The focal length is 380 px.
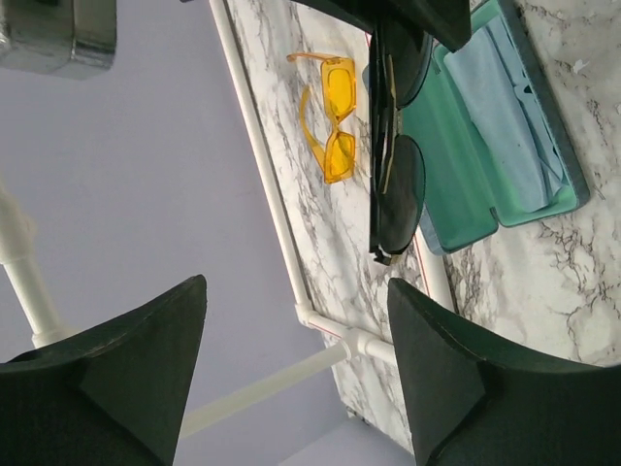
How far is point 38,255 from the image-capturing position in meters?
0.564

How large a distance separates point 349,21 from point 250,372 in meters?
0.674

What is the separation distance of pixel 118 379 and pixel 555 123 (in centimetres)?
29.6

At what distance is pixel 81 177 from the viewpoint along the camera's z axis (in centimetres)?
59.3

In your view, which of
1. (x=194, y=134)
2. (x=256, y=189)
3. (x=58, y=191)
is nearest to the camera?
(x=58, y=191)

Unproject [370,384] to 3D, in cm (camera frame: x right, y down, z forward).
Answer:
(9.6, 25.2, 64.9)

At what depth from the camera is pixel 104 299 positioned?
606 millimetres

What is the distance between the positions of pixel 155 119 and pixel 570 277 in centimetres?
63.0

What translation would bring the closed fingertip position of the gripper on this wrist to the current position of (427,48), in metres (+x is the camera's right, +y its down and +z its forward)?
(0.056, -0.101, 0.015)

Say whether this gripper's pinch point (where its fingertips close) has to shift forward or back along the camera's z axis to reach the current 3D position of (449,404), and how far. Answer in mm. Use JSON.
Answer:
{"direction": "back", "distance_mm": 67}

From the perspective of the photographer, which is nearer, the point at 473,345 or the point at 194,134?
the point at 473,345

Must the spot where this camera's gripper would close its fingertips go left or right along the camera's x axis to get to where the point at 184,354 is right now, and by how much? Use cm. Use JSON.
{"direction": "left", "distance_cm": 3.5}

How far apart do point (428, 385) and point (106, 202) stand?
63.5cm

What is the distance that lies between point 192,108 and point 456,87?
504mm

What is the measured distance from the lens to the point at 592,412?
0.147ft

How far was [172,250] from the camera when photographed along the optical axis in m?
0.656

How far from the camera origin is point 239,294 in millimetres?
713

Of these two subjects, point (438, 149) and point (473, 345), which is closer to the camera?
point (473, 345)

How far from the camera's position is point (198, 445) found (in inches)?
26.60

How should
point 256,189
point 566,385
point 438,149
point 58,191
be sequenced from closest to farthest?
point 566,385, point 438,149, point 58,191, point 256,189

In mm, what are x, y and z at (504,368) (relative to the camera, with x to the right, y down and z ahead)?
(31, 21, 62)

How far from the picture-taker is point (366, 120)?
44.1cm

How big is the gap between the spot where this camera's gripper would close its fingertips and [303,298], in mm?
605

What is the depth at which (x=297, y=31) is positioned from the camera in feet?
1.657

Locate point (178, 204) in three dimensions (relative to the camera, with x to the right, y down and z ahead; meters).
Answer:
(-0.236, -0.058, 0.661)

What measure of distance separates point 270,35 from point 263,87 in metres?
0.092

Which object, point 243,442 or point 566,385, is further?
point 243,442
